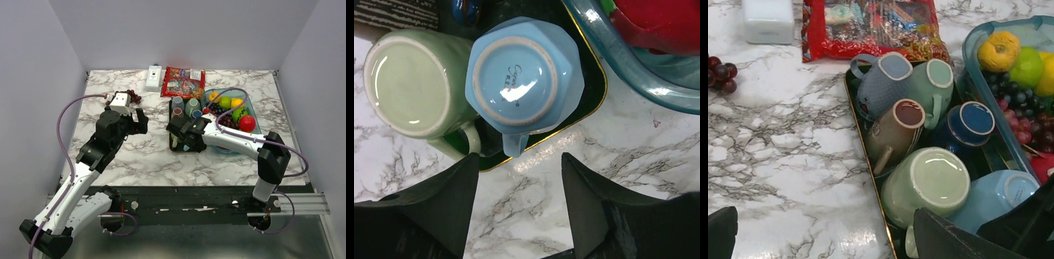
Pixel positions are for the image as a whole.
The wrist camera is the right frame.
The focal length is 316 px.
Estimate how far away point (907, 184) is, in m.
0.352
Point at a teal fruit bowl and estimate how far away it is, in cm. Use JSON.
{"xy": [978, 59], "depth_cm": 47.9}
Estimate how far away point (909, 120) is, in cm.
37.7
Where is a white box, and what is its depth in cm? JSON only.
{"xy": [767, 8], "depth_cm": 45.7}
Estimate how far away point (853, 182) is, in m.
0.433
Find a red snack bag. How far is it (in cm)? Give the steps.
Position in the image: (867, 16)
Endpoints: (802, 21), (936, 20)
Size in the image = sqrt((936 - 802)^2 + (21 - 20)^2) = 134 px
Actual size ≈ 22.5 cm
Distance = focal length * actual size / size in the image = 316 * 22.5 / 134 = 53.1 cm
